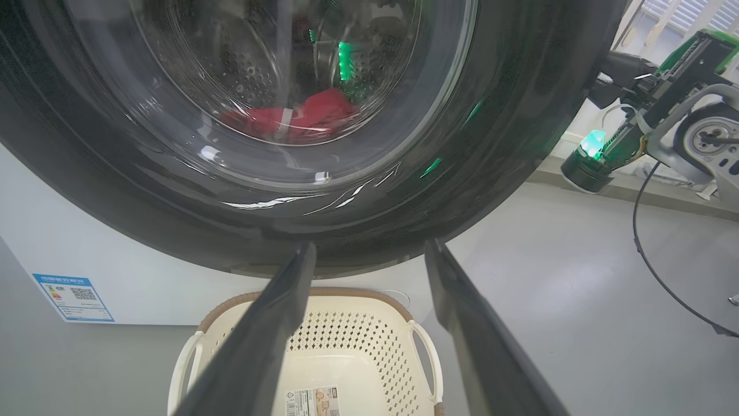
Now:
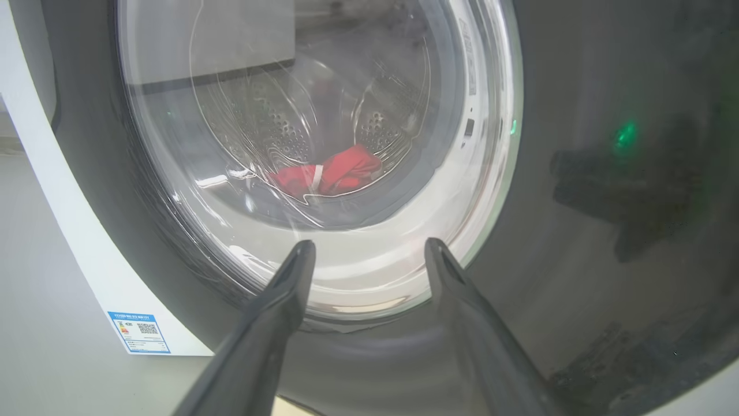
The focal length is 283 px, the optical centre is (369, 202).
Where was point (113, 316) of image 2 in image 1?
[40, 279]
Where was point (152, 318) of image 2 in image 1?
[87, 281]
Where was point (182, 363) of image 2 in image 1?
[131, 331]
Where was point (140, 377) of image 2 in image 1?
[80, 347]
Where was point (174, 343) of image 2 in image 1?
[117, 311]
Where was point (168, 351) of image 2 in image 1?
[112, 319]
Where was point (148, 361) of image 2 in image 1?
[89, 330]
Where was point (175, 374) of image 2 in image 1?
[124, 342]
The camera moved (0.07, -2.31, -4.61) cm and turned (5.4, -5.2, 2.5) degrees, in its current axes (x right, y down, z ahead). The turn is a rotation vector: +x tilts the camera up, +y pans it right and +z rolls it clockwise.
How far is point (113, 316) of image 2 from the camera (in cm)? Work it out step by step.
In image 1: (40, 279)
Lens distortion: too large to triangulate
Depth ≈ 40.2 cm
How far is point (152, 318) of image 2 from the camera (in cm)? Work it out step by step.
In image 1: (87, 281)
Lens distortion: too large to triangulate
Depth ≈ 41.1 cm
